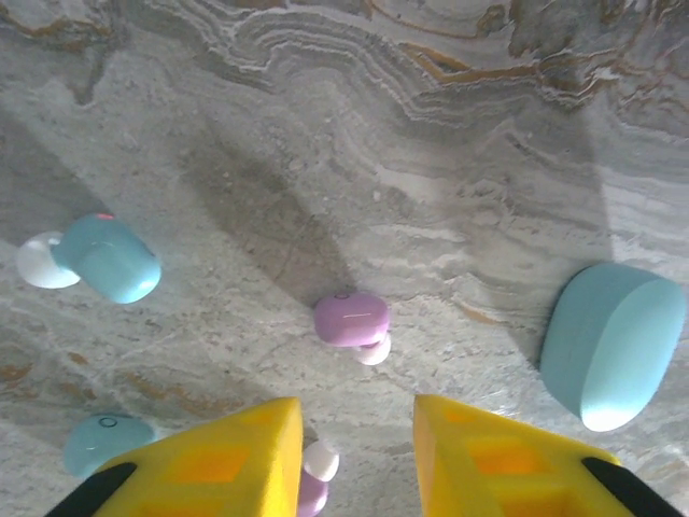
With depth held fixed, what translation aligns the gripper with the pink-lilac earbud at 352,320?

left by 0.1 centimetres, up by 0.3 centimetres

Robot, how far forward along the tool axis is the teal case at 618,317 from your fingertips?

approximately 4.5 centimetres

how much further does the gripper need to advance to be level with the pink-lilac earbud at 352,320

approximately 3.3 centimetres

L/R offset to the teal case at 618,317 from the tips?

right by 8.4 centimetres

